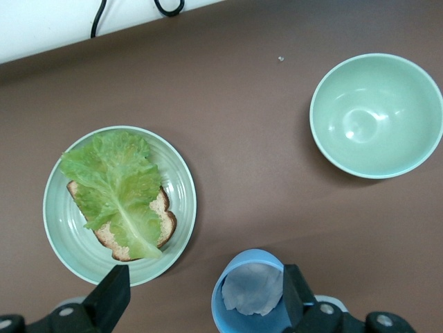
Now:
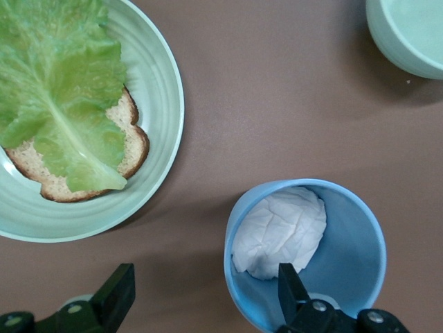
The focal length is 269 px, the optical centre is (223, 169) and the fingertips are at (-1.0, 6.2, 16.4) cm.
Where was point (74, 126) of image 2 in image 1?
[131, 217]
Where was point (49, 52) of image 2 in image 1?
[118, 176]
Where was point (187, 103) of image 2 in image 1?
[199, 194]
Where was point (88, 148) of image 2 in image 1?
[139, 232]
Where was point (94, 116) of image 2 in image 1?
[142, 209]
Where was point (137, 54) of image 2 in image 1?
[167, 164]
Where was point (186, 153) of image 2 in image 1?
[200, 226]
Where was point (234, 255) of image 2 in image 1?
[227, 298]
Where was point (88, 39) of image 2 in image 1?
[139, 166]
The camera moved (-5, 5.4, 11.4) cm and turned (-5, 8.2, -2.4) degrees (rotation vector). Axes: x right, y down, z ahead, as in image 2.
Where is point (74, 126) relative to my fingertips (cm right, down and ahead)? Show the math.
Same point in image 1: (131, 217)
Lens distortion: small
Without the rotation = (131, 217) rotated by (5, -8.2, 2.4) degrees = (85, 190)
Shift in y = 190 - 126 = 64 px
Pixels from centre = 190 - 169 = 21 px
Depth = (focal length * move down - pixels from centre * move ahead) / shift = (269 * 5.4 - 21 * 11.4) / 64 = (1452.6 - 239.4) / 64 = 1213.2 / 64 = 19.0 cm
Right of the camera = (x - centre x) * depth / focal length = (74 - 223) * 19.0 / 269 = -10.5 cm
Down from the camera = (y - centre y) * depth / focal length = (126 - 169) * 19.0 / 269 = -3.0 cm
From the fingertips = (right, down, depth) - fingertips = (-10.5, -3.0, 19.0) - (-1.0, 6.2, 16.4) = (-9.5, -9.2, 2.6) cm
Between the fingers? no
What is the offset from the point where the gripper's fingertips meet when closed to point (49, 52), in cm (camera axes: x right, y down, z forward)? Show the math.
Same point in image 1: (118, 176)
Lens distortion: small
Without the rotation = (118, 176) rotated by (5, -8.2, 2.4) degrees = (71, 147)
Shift in y = 147 - 52 = 95 px
Pixels from centre = 147 - 169 = -22 px
Depth = (focal length * move down - pixels from centre * move ahead) / shift = (269 * 5.4 - (-22) * 11.4) / 95 = (1452.6 - (-250.8)) / 95 = 1703.4 / 95 = 17.9 cm
Right of the camera ~ -11.7 cm
Down from the camera ~ -7.9 cm
From the fingertips = (right, down, depth) - fingertips = (-11.7, -7.9, 17.9) - (-1.0, 6.2, 16.4) = (-10.7, -14.1, 1.5) cm
Between the fingers? no
